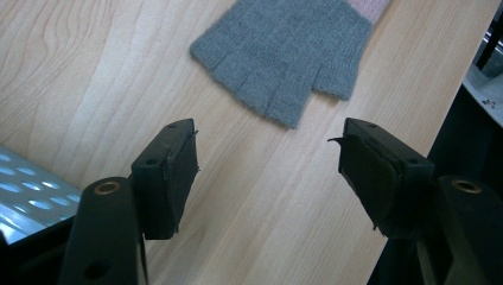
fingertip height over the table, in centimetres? 7.7
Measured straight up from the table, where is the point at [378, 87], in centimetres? 0.0
